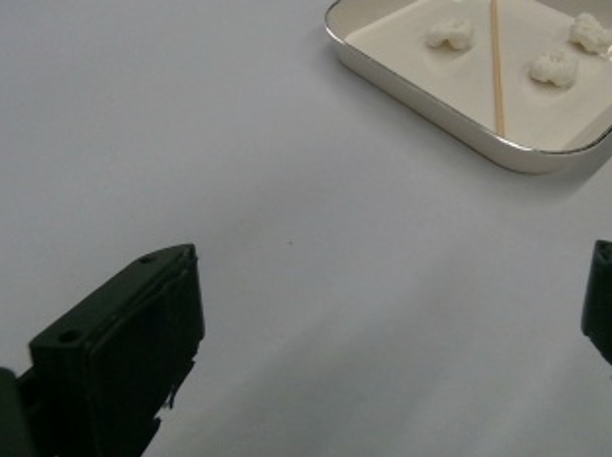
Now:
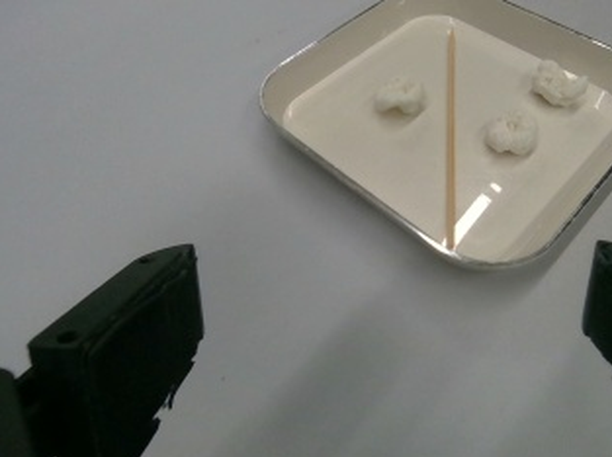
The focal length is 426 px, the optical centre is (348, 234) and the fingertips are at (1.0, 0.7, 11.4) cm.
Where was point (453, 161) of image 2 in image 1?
[499, 88]
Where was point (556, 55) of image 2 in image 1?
[591, 12]
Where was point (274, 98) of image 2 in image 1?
[337, 23]
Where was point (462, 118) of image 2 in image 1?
[507, 56]
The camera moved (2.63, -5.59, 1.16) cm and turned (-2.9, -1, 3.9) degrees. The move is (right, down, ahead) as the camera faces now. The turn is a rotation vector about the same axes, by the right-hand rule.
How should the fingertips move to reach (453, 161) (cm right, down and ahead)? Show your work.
In image 1: (499, 88)
Lens distortion: small
With the camera's turn undone = (499, 88) rotated by (2.9, 1, -3.9) degrees = (499, 52)
Disparity in y = 52 - 161 = -109 px
Pixels from centre = 52 - 234 = -182 px
Depth = (focal length * move down - pixels from centre * move ahead) / disparity = (426 * (-5.59) - (-182) * 1.16) / (-109) = (-2381.34 - (-211.12)) / (-109) = -2170.22 / (-109) = 19.9 cm
Right of the camera = (x - centre x) * depth / focal length = (453 - 348) * 19.9 / 426 = 4.9 cm
Down from the camera = (y - centre y) * depth / focal length = (161 - 234) * 19.9 / 426 = -3.4 cm
Offset = (right, down, depth) - fingertips = (4.9, -3.4, 19.9) - (1.0, 0.7, 11.4) = (3.9, -4.1, 8.5) cm
Would the fingertips close on that exact spot? no
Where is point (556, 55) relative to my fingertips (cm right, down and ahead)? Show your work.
In image 1: (591, 12)
Lens distortion: small
With the camera's turn undone = (591, 12) rotated by (2.9, 1, -3.9) degrees = (591, -36)
Disparity in y = -36 - 55 = -91 px
Pixels from centre = -36 - 234 = -270 px
Depth = (focal length * move down - pixels from centre * move ahead) / disparity = (426 * (-5.59) - (-270) * 1.16) / (-91) = (-2381.34 - (-313.2)) / (-91) = -2068.14 / (-91) = 22.7 cm
Right of the camera ~ 11.2 cm
Down from the camera ~ -9.7 cm
Offset = (right, down, depth) - fingertips = (11.2, -9.7, 22.7) - (1.0, 0.7, 11.4) = (10.2, -10.4, 11.3) cm
Would the fingertips close on that exact spot? no
